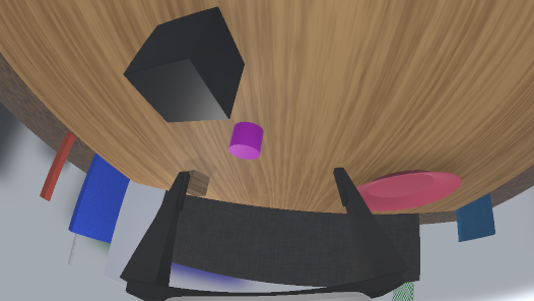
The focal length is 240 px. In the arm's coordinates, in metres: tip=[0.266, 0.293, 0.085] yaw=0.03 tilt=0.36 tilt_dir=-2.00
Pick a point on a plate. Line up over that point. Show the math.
Plate: pixel (407, 189)
Going straight down, the gripper lands at: (275, 78)
Offset right in the image ≈ 0.212 m
Offset up in the image ≈ -0.191 m
Image right, in the arm's axes = (cos(yaw), sin(yaw)) = (cos(0.03), sin(0.03)) = (1.000, 0.030)
Image up, in the arm's axes = (-sin(yaw), cos(yaw)) = (-0.030, 1.000)
Move = offset right * image right + offset up * image up = 0.212 * (1.000, 0.030) + (-0.191) * (-0.030, 1.000) = (0.218, -0.185) m
New position = tip + move = (0.266, 0.293) + (0.218, -0.185) = (0.484, 0.108) m
Length of the move = sqrt(0.218^2 + (-0.185)^2) = 0.286 m
Lined up before moving (within 0.02 m)? 0.286 >= 0.02, so no
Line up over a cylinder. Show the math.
Cylinder: pixel (246, 140)
Going straight down, the gripper lands at: (275, 78)
Offset right in the image ≈ -0.022 m
Offset up in the image ≈ -0.059 m
Image right, in the arm's axes = (cos(yaw), sin(yaw)) = (cos(0.03), sin(0.03)) = (1.000, 0.030)
Image up, in the arm's axes = (-sin(yaw), cos(yaw)) = (-0.030, 1.000)
Move = offset right * image right + offset up * image up = -0.022 * (1.000, 0.030) + (-0.059) * (-0.030, 1.000) = (-0.020, -0.060) m
New position = tip + move = (0.266, 0.293) + (-0.020, -0.060) = (0.246, 0.233) m
Length of the move = sqrt((-0.020)^2 + (-0.060)^2) = 0.063 m
Lined up before moving (within 0.02 m)? 0.063 >= 0.02, so no
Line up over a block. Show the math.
Block: pixel (189, 68)
Going straight down, the gripper lands at: (275, 78)
Offset right in the image ≈ -0.036 m
Offset up in the image ≈ 0.049 m
Image right, in the arm's axes = (cos(yaw), sin(yaw)) = (cos(0.03), sin(0.03)) = (1.000, 0.030)
Image up, in the arm's axes = (-sin(yaw), cos(yaw)) = (-0.030, 1.000)
Move = offset right * image right + offset up * image up = -0.036 * (1.000, 0.030) + 0.049 * (-0.030, 1.000) = (-0.037, 0.048) m
New position = tip + move = (0.266, 0.293) + (-0.037, 0.048) = (0.229, 0.341) m
Length of the move = sqrt((-0.037)^2 + 0.048^2) = 0.061 m
Lined up before moving (within 0.02 m)? 0.061 >= 0.02, so no
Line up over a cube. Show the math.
Cube: pixel (197, 183)
Going straight down, the gripper lands at: (275, 78)
Offset right in the image ≈ -0.109 m
Offset up in the image ≈ -0.219 m
Image right, in the arm's axes = (cos(yaw), sin(yaw)) = (cos(0.03), sin(0.03)) = (1.000, 0.030)
Image up, in the arm's axes = (-sin(yaw), cos(yaw)) = (-0.030, 1.000)
Move = offset right * image right + offset up * image up = -0.109 * (1.000, 0.030) + (-0.219) * (-0.030, 1.000) = (-0.102, -0.222) m
New position = tip + move = (0.266, 0.293) + (-0.102, -0.222) = (0.164, 0.071) m
Length of the move = sqrt((-0.102)^2 + (-0.222)^2) = 0.244 m
Lined up before moving (within 0.02 m)? 0.244 >= 0.02, so no
